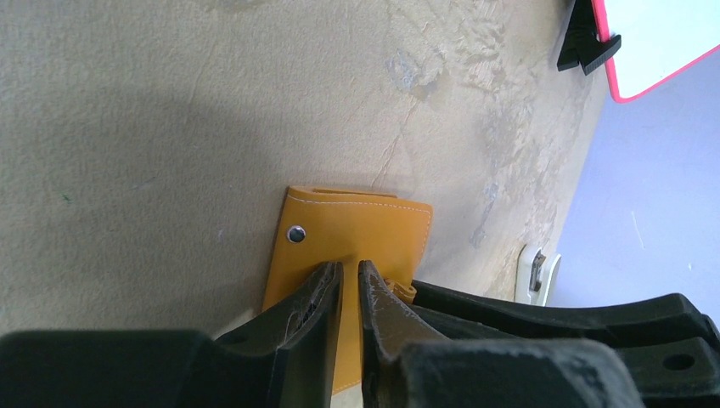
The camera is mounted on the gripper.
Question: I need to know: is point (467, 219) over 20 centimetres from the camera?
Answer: yes

